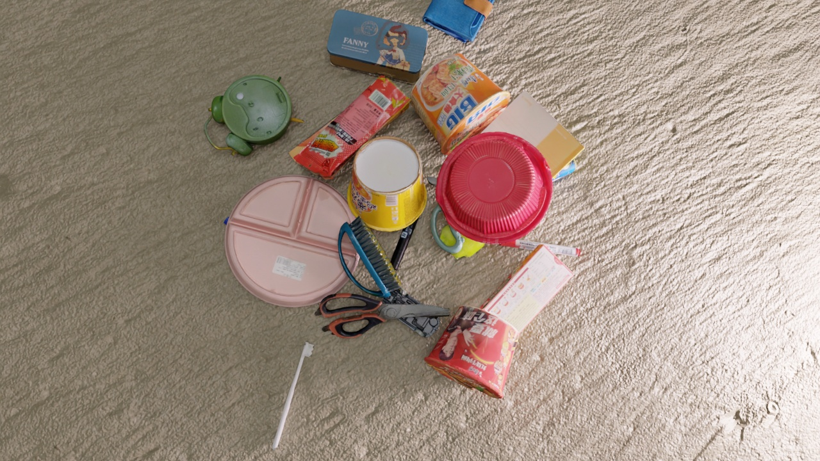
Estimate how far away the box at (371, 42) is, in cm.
104.2
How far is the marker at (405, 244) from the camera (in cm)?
102.2
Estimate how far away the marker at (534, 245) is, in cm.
104.1
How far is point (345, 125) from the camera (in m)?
0.97
